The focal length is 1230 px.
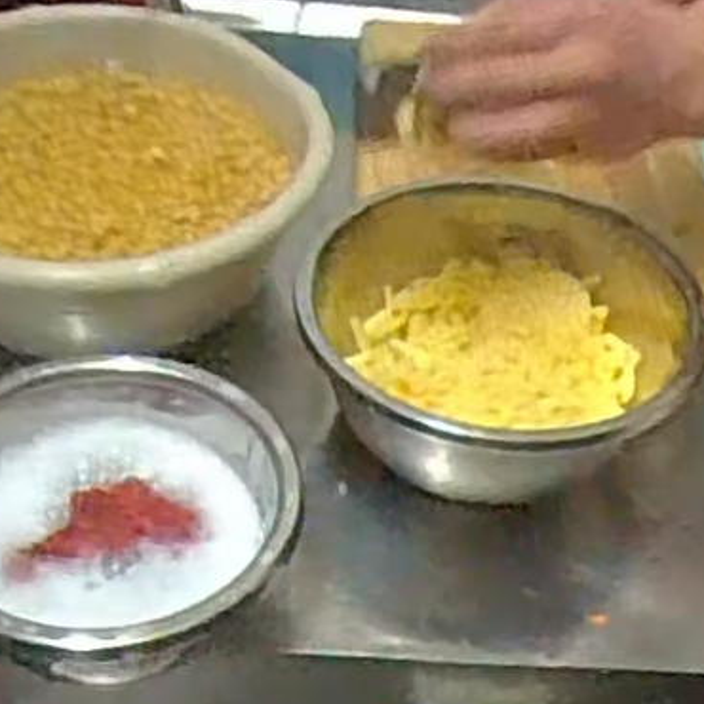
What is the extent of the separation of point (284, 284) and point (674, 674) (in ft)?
1.031

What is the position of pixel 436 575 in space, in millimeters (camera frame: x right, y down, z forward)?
(43, 115, 626)

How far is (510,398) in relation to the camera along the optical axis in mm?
662

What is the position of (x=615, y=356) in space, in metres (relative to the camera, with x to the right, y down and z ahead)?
(0.151, 0.003, 0.708)

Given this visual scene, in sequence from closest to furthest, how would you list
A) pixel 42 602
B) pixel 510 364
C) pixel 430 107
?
1. pixel 42 602
2. pixel 430 107
3. pixel 510 364

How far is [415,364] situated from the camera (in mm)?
723

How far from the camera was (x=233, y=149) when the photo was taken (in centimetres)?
76.9

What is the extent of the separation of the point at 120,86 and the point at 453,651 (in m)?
0.426

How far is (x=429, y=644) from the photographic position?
0.595 m

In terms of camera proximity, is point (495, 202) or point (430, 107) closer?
point (430, 107)

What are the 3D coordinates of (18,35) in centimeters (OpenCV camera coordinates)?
(-20.6, -19.5, 78.5)

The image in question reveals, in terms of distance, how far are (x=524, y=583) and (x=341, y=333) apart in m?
0.192

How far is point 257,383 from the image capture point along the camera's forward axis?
0.754 m

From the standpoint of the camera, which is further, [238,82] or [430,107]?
[238,82]

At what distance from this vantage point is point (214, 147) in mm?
769

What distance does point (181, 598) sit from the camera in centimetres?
57.1

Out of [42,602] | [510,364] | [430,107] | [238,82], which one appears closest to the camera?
[42,602]

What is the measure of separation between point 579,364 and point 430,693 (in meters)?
0.210

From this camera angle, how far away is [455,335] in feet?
2.400

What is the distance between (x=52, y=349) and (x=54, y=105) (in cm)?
16.9

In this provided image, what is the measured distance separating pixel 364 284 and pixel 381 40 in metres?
0.369

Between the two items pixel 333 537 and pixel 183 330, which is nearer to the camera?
pixel 333 537

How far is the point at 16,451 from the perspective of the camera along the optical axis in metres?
0.604
